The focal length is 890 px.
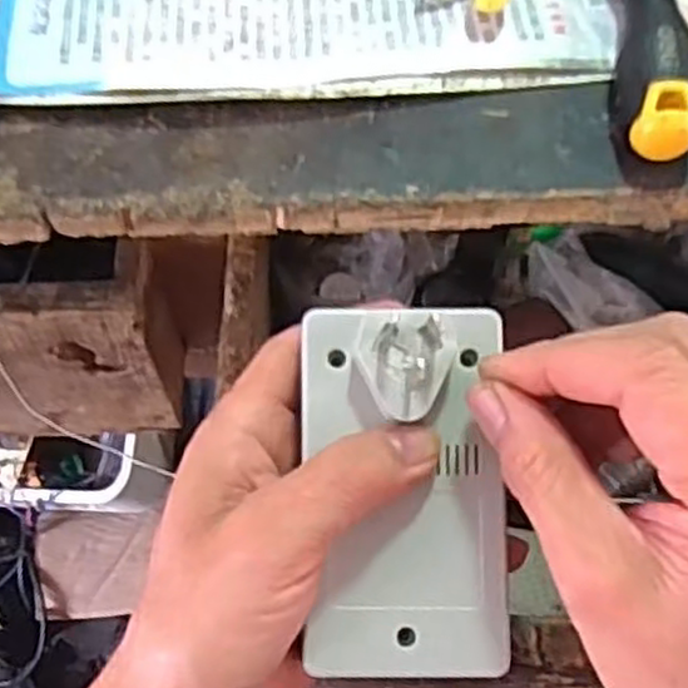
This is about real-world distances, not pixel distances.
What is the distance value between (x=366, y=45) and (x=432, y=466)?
0.18 meters

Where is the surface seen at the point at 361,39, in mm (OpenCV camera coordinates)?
(6, -121, 370)

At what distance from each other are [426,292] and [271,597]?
291 mm

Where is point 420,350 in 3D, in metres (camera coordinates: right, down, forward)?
(0.023, 0.003, 0.275)

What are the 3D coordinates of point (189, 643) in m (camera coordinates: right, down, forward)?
(-0.044, 0.086, 0.247)

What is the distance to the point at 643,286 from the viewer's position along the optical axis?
484 mm

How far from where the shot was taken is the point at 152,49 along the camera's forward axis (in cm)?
36.3

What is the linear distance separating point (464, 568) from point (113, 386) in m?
0.25

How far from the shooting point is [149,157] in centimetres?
34.5

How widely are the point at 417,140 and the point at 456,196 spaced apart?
3.0cm

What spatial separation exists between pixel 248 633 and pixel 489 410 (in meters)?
0.09

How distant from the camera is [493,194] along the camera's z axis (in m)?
0.34

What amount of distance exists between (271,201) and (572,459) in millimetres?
152

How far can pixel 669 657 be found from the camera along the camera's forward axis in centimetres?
22.3

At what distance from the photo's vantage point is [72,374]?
0.44m

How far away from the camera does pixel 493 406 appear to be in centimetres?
25.9

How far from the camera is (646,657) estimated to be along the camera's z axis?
0.23 meters

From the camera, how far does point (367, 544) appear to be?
27.4 centimetres
